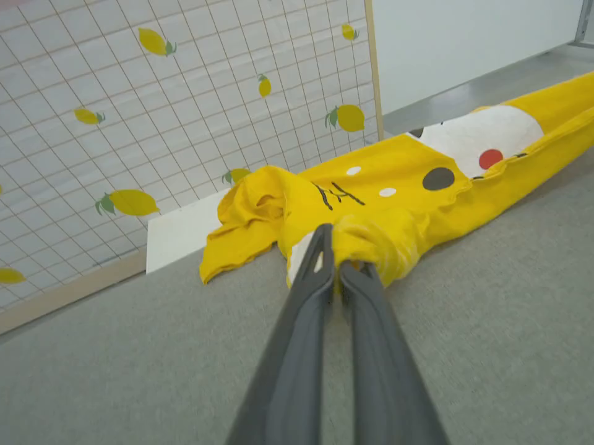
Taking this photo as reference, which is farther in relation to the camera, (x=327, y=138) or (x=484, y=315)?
(x=327, y=138)

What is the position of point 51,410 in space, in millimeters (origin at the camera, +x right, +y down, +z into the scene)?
(-177, 136, 228)

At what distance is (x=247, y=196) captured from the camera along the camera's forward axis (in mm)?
336

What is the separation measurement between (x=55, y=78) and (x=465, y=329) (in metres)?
0.738

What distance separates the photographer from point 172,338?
0.243 m

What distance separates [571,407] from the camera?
0.137 m

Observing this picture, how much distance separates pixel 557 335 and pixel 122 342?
30.9 cm

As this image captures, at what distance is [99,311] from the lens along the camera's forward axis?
0.980ft

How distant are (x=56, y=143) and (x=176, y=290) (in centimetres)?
54.0

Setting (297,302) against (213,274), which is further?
(213,274)

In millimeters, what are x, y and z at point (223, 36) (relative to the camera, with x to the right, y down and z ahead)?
(-149, -381, 610)

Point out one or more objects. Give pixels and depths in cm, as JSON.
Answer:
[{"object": "lemon-print screen", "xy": [117, 124], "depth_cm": 63.8}]

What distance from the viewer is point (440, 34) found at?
3.134 ft

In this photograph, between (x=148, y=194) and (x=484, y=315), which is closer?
(x=484, y=315)

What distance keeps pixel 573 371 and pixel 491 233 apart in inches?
4.26

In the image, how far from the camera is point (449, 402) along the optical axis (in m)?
0.156

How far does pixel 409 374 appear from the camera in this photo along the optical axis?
5.6cm

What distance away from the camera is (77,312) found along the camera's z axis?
311 mm
